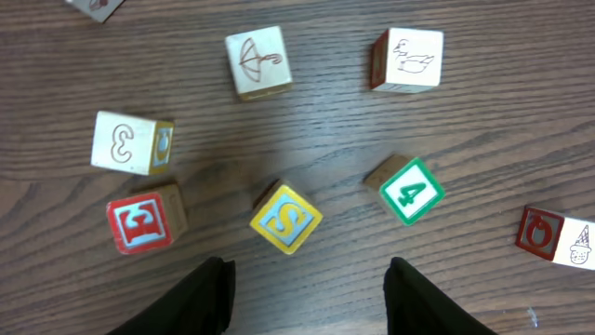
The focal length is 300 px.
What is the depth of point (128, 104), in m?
0.185
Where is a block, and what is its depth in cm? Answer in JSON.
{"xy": [258, 61], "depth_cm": 15.8}
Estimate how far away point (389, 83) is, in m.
0.168
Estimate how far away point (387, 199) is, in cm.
17.1
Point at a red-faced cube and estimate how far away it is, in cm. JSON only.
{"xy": [145, 215], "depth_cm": 16.2}
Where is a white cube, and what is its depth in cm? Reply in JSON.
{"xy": [133, 139], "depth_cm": 15.7}
